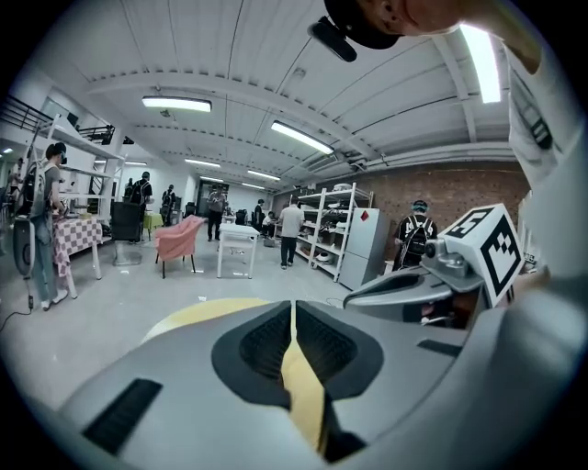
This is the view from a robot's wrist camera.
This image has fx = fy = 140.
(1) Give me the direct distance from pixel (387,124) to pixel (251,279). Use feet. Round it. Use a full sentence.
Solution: The real-world distance between pixel (387,124) and pixel (251,279) is approximately 11 ft.
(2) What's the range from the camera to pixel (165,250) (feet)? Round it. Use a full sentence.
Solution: The estimated depth of pixel (165,250) from the camera is 5 ft.
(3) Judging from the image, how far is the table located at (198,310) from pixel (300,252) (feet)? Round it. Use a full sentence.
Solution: The distance from the table located at (198,310) to pixel (300,252) is 12 ft.
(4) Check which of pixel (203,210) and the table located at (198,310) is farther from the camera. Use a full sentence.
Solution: From the camera's viewpoint, the farther of pixel (203,210) and the table located at (198,310) is pixel (203,210).
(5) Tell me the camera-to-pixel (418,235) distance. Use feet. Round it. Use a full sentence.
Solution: Measured from the camera, pixel (418,235) is 4 ft away.
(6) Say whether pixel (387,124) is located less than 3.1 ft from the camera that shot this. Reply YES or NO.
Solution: NO
